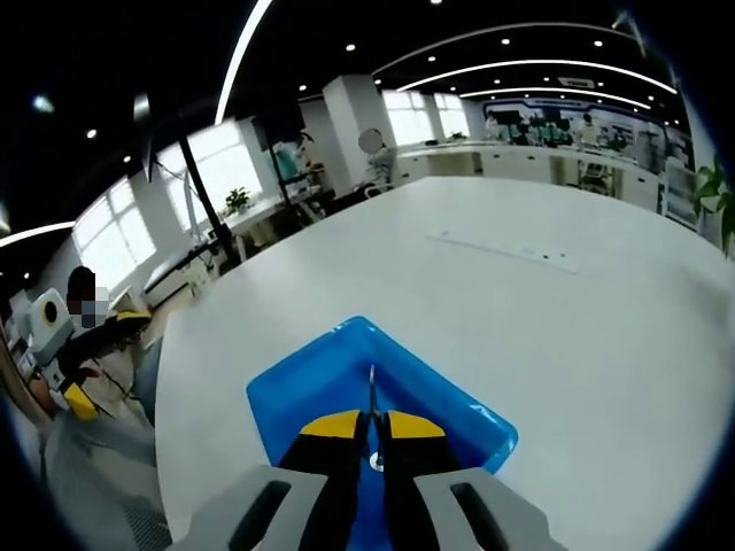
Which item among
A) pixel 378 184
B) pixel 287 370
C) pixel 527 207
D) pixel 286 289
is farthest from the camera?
pixel 378 184

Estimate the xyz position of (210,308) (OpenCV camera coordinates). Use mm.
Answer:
(-364, 31, 466)

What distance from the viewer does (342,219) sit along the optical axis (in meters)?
0.724

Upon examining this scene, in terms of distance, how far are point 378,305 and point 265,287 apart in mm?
270

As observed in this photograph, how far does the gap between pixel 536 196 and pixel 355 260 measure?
0.553 m

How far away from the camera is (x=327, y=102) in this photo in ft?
10.391

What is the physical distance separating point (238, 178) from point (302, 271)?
403.3 cm

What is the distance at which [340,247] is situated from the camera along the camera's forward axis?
1.727 ft

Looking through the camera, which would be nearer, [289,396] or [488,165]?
[289,396]

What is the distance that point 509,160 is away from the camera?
184.6cm

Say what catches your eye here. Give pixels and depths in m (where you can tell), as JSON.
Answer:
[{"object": "tweezers", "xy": [372, 383]}, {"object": "container", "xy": [334, 380], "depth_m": 0.220}]

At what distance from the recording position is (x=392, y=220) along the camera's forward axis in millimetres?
588

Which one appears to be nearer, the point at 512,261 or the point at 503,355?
the point at 503,355

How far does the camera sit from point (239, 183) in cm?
336.4

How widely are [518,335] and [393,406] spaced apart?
0.143m

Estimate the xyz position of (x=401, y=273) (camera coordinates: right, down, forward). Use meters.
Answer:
(0.047, -0.032, 0.369)

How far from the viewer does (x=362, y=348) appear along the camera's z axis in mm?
225

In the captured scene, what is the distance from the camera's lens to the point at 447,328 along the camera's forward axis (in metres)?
0.250
